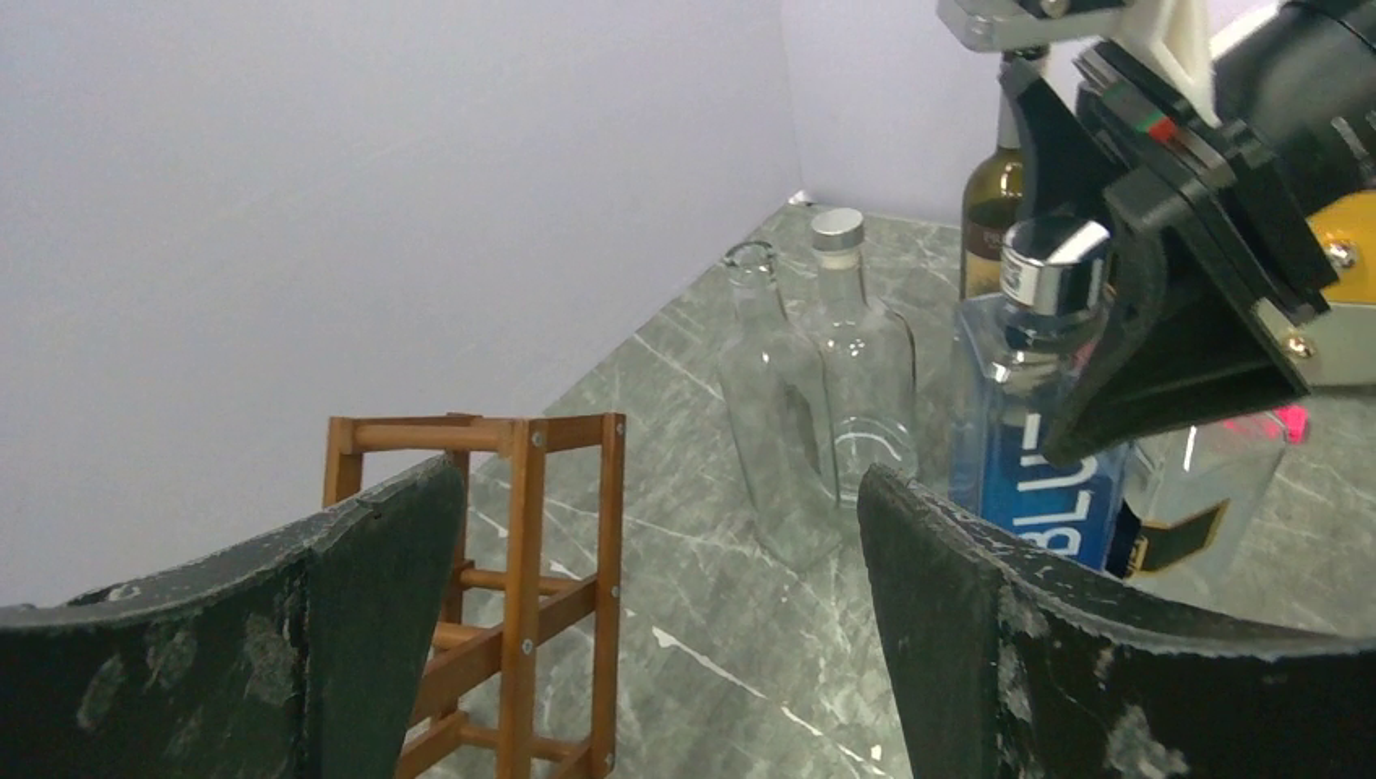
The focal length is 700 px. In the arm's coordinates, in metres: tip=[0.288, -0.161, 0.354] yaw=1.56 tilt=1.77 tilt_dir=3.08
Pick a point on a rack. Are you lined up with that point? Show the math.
Rack: at (521, 554)
Spot straight below the gripper: below the image
Gap right in the image ≈ -0.113 m
Gap up in the image ≈ 0.112 m
Image right, in the arm's axes = (cos(yaw), sin(yaw)) = (cos(1.56), sin(1.56)) = (0.011, 1.000)
Image up, in the arm's axes = (-sin(yaw), cos(yaw)) = (-1.000, 0.011)
Move = gap right × image right + gap up × image up = -0.113 × (0.011, 1.000) + 0.112 × (-1.000, 0.011) = (-0.113, -0.112) m
Target = tip + move = (0.288, -0.161) + (-0.113, -0.112) = (0.175, -0.273) m
Distance to move = √((-0.113)² + (-0.112)²) = 0.159 m
Lined up (within 0.02 m)? 0.159 ≥ 0.02, so no
